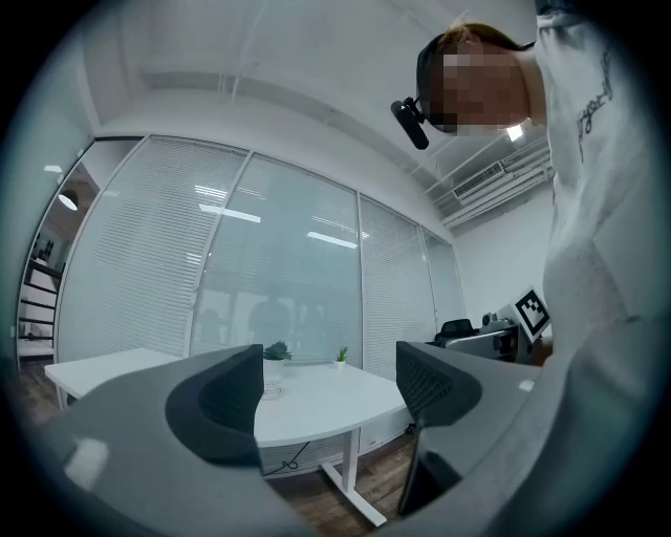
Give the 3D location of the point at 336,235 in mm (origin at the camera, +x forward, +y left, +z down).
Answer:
(1226, -6, -258)

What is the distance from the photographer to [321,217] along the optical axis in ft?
3.960

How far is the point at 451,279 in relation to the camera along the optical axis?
6.739ft

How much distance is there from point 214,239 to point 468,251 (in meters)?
3.448

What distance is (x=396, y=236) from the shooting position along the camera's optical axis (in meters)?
1.619

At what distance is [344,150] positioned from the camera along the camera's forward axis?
65.74 inches

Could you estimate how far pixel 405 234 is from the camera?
1722 millimetres

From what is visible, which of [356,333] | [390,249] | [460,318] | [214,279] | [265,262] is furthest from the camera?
[460,318]

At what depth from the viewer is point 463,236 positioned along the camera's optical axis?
2.453 metres

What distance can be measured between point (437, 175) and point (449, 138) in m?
0.659

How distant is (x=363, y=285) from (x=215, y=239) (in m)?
1.046

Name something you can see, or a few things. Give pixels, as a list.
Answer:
- glass wall (284, 273)

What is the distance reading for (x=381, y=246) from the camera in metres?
1.438

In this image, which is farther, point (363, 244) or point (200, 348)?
point (363, 244)

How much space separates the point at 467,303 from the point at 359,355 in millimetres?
2292

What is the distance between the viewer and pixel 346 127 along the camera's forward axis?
1.777 metres

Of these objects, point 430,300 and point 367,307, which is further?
point 430,300

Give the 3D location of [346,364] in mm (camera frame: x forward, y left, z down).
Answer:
(899, -70, 602)
